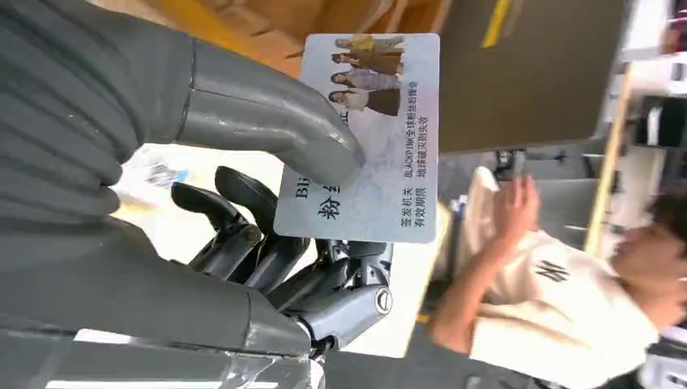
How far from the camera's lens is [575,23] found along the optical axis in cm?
34.0

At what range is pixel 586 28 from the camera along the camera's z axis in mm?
329

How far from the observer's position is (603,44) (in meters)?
0.314
